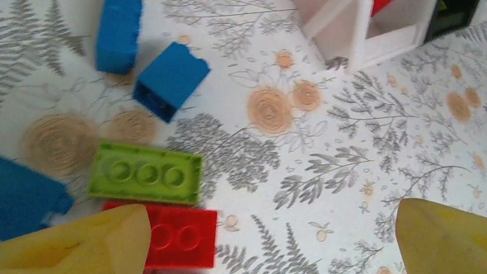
Prompt: If pixels are streamed from the bottom row upward, does the red block located at [184, 232] arrive before the lime green lego located at [128, 172]? Return JSON.
Response: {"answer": "yes"}

Prompt: If the photo were flipped upside down, which of the blue brick located at [167, 82] or the lime green lego located at [128, 172] would end up nearer the bottom edge? Return JSON.
Response: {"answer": "the blue brick"}

Prompt: If y increases upward from the bottom of the image, is the y of the blue brick located at [167, 82] minus the y of the red block located at [184, 232] positive or negative? Return JSON.
Response: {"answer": "positive"}

Prompt: If this photo were rotated 90 degrees counterclockwise, would the lime green lego located at [128, 172] end up nearer the top or bottom? Return JSON.
Response: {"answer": "bottom"}

